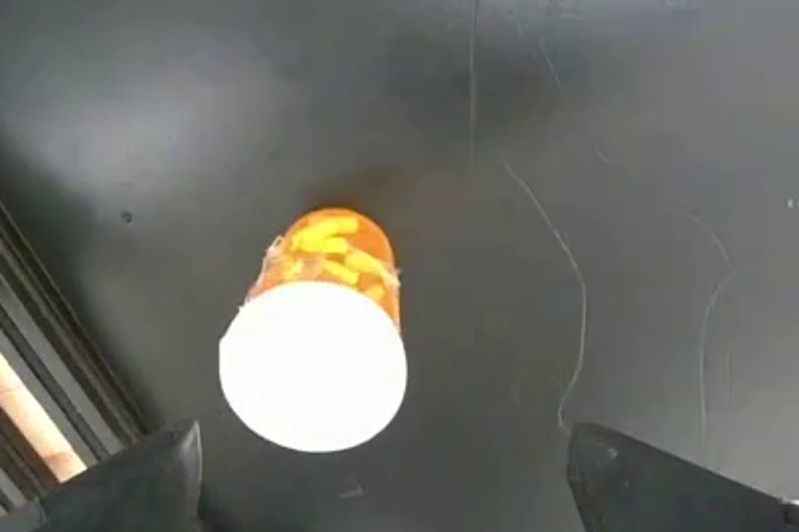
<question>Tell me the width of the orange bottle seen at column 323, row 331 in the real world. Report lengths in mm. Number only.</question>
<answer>39</answer>
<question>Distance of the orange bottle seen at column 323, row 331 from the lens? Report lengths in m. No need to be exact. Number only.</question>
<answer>0.14</answer>
